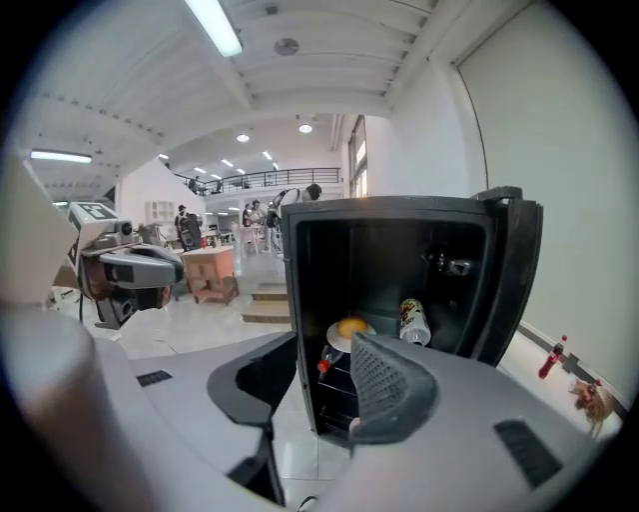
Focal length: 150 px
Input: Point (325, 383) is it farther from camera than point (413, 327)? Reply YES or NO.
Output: YES
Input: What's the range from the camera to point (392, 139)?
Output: 185.6 centimeters
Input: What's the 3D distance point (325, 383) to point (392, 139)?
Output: 287.9 centimeters
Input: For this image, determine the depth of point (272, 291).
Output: 221.1 centimeters
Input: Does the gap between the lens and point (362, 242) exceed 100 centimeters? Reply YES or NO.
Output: NO
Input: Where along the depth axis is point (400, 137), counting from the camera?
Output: 163.3 centimeters
